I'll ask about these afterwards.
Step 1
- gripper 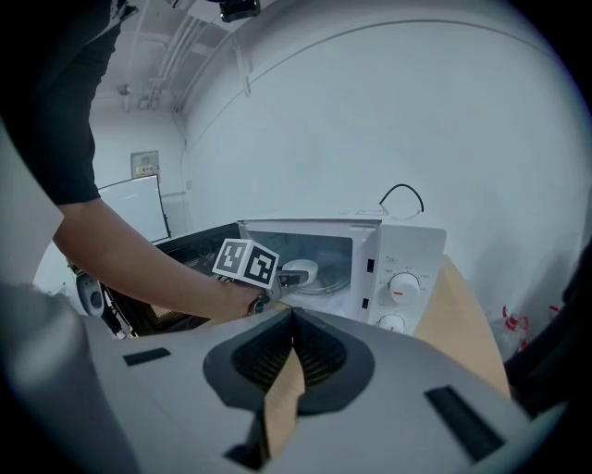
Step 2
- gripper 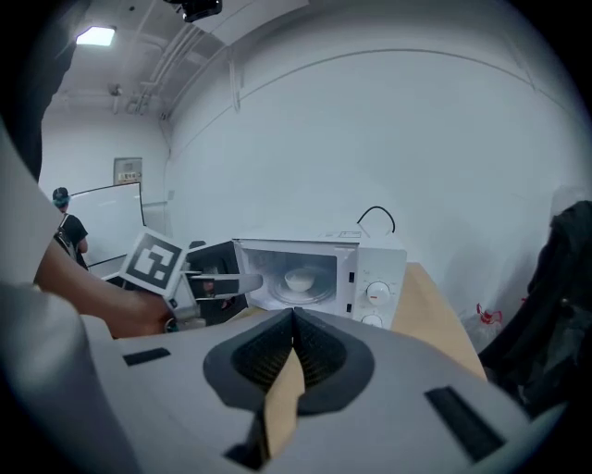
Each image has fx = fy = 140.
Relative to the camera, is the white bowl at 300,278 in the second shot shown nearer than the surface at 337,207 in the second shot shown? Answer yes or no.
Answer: Yes.
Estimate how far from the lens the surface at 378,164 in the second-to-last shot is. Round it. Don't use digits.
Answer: Fifty-six centimetres.
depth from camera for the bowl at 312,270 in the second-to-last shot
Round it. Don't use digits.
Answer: Thirty-four centimetres.
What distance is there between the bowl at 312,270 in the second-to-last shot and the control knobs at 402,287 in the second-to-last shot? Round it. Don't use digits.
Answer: Twenty-two centimetres.
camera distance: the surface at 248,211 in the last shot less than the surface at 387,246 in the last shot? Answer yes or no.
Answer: No.
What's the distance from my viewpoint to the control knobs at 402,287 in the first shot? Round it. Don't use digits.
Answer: Fourteen centimetres.
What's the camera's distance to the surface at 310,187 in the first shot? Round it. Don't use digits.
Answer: Eighty centimetres.
